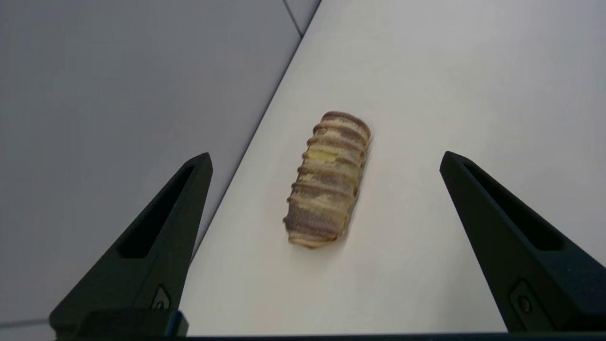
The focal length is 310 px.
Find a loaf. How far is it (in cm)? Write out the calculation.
Pixel: (329, 180)
Opposite edges: (307, 246), (349, 114)
Size in pixels = sqrt((349 - 307)^2 + (246 - 114)^2) = 139 px
Physical size: about 14.6 cm
Distance = focal length * physical size / size in pixels = 310 * 14.6 / 139 = 32.6 cm
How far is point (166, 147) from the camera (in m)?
0.321
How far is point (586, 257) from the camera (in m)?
0.072
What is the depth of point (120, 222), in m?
0.303
